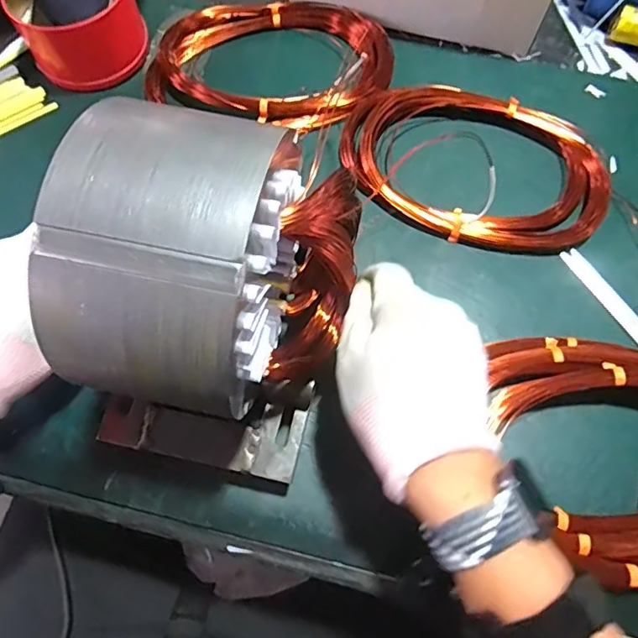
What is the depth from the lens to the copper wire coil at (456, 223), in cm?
43.8
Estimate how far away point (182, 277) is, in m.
0.215
